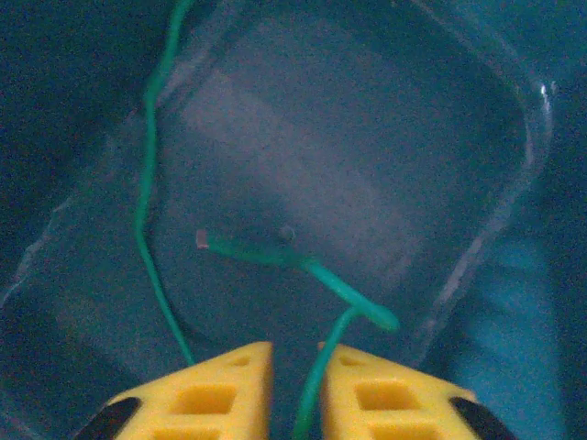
Point (515, 40) is how far from the camera? Reply in plain English.
The depth is 0.131 metres.
Does point (465, 337) fall at a range of less than 0.3 metres from the camera?
Yep.
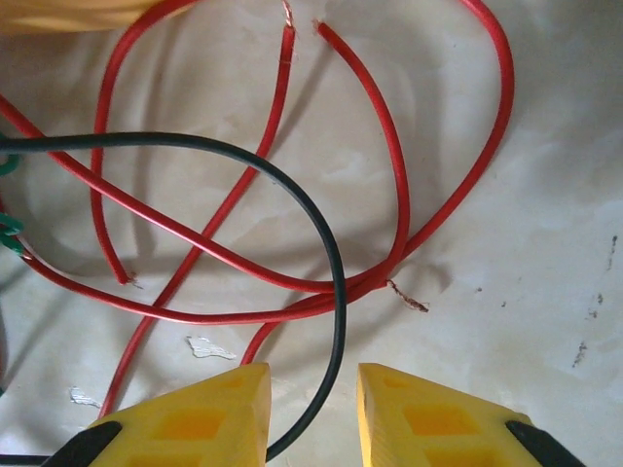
Point (273, 239) is how far from the camera? Reply in plain English.
The depth is 0.118 metres.
Does point (309, 256) fall at a range of less than 0.07 metres from the camera?
Nope.
